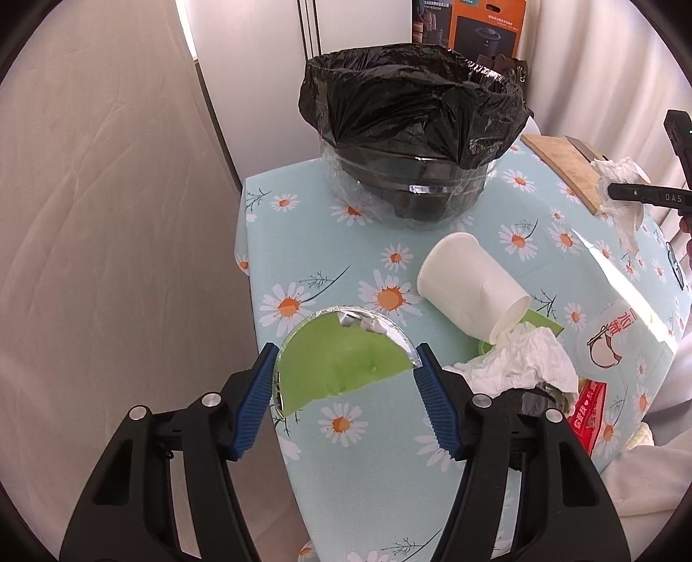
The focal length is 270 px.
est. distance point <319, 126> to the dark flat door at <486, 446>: not visible
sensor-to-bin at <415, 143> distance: 172 millimetres
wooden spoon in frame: no
